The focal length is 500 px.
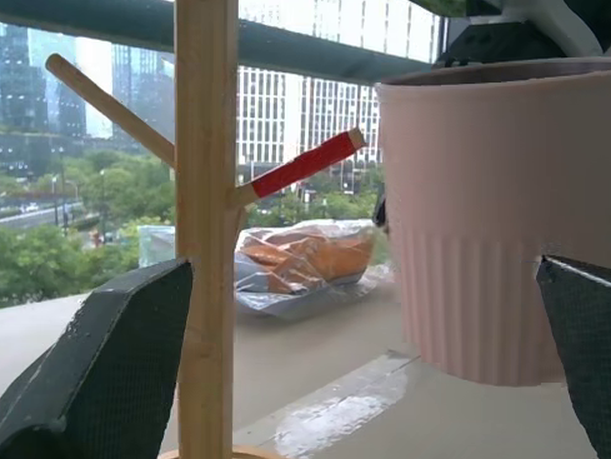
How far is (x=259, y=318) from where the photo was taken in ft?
1.990

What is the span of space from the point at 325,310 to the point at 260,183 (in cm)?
45.8

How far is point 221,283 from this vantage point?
0.660ft

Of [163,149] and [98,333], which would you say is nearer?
[98,333]

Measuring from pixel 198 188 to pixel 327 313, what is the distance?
0.460 m

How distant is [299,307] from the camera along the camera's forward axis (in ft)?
1.963

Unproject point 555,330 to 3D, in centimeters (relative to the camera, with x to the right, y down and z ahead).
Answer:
(4.9, 2.0, 9.5)

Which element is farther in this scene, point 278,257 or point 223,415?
point 278,257

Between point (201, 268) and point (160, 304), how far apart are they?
0.116 m

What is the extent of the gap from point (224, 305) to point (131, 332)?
13.6 cm

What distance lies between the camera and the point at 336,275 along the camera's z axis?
0.656 meters

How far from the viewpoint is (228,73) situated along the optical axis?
0.183m

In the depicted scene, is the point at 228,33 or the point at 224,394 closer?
the point at 228,33

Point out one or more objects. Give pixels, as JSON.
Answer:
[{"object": "mug", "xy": [514, 219]}]

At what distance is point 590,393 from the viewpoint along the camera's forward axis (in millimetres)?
80

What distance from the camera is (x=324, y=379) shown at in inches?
17.53

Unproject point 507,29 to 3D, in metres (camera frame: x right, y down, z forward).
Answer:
(0.096, -0.095, 0.231)

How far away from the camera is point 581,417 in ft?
0.275
